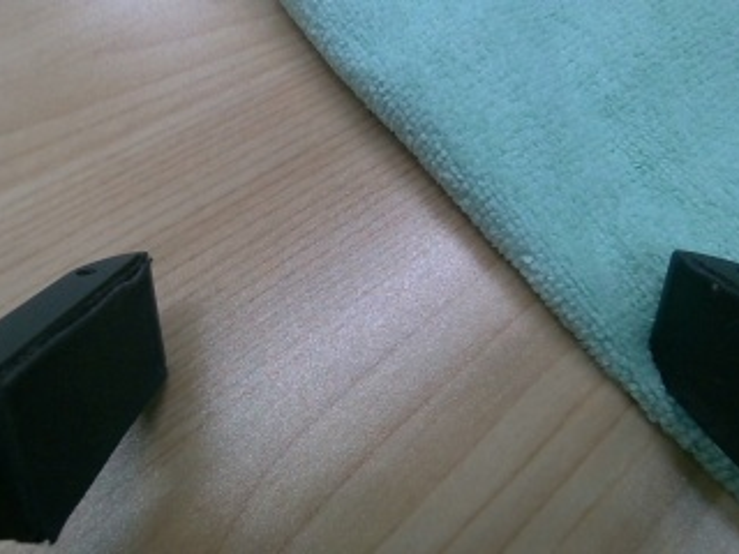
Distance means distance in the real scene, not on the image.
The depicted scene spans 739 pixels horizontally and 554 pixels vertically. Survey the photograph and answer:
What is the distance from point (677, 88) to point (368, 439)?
0.103 meters

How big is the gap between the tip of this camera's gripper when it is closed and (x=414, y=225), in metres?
0.008

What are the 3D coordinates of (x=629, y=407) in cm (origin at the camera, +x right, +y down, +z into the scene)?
(4.8, 2.4, 9.2)

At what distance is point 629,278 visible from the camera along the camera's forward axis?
0.092m

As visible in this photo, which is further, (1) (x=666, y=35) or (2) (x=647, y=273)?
(1) (x=666, y=35)

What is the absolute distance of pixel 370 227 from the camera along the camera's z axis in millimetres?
108

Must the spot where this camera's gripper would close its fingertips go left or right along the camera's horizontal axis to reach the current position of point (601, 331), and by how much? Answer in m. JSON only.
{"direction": "right", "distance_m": 0.035}

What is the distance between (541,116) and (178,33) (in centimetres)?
9.4

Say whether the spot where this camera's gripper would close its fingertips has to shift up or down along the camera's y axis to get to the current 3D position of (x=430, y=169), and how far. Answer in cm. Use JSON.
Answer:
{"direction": "up", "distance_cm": 1.8}

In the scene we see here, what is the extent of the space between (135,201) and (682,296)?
10.8 centimetres

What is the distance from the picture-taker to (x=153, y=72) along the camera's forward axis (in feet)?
0.409

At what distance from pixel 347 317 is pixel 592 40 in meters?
0.087

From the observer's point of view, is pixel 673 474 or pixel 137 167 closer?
pixel 673 474

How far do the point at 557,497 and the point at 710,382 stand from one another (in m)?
0.032

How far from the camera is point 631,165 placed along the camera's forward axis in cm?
10.2

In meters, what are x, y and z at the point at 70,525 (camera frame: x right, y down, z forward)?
(-0.051, 0.042, 0.085)

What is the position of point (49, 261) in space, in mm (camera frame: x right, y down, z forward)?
(-66, -3, 104)

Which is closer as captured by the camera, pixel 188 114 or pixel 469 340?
pixel 469 340

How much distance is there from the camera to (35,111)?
120 millimetres

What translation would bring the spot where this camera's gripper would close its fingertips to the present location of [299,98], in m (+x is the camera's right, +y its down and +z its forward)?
(-0.023, -0.039, 0.014)

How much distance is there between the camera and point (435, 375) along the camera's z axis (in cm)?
9.6

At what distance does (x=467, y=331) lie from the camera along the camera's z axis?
99mm

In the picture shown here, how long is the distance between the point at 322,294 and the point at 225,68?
66 millimetres

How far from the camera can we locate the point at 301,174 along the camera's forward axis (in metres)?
0.113

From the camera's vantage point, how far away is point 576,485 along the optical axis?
8.8 cm
